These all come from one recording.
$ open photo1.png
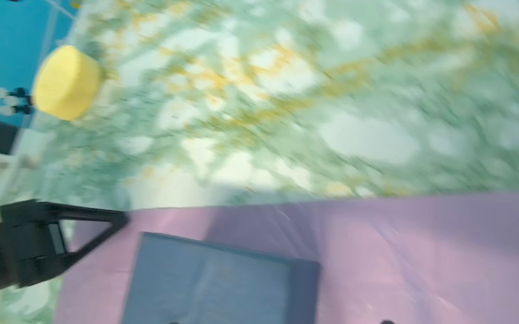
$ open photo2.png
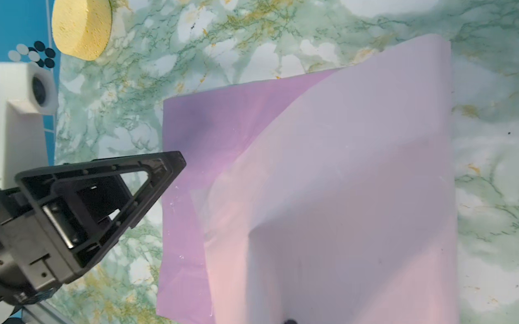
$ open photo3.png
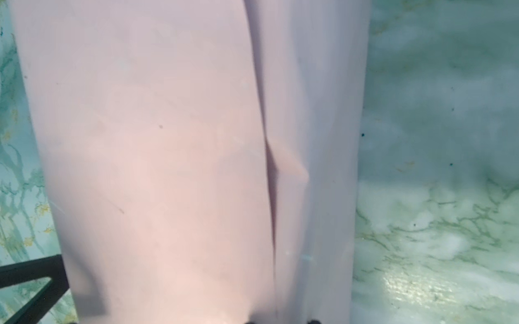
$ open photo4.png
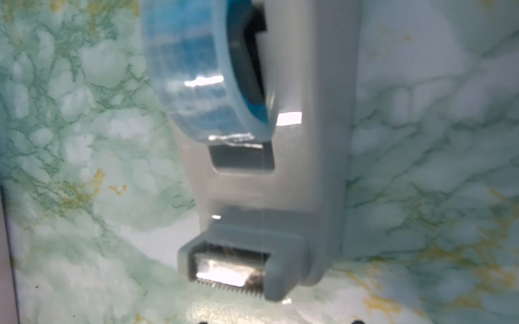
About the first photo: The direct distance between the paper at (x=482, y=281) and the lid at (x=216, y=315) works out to 17.9 centimetres.
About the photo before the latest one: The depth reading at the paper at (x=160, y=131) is 9.4 centimetres.
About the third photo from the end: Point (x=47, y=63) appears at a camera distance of 58.5 centimetres.
